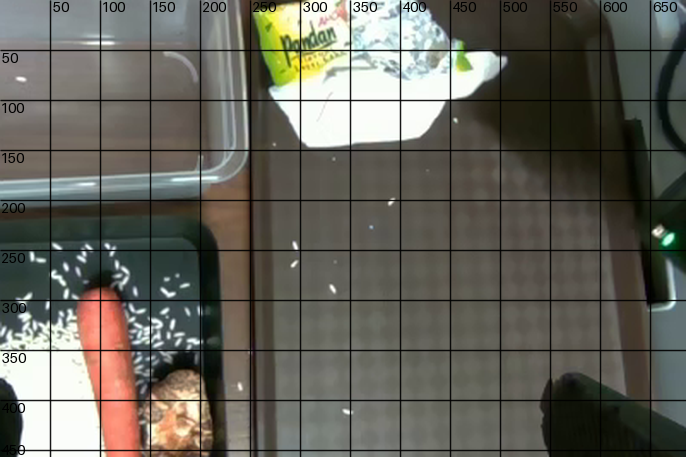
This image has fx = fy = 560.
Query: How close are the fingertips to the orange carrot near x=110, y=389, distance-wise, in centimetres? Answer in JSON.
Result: {"result_cm": 26.3}
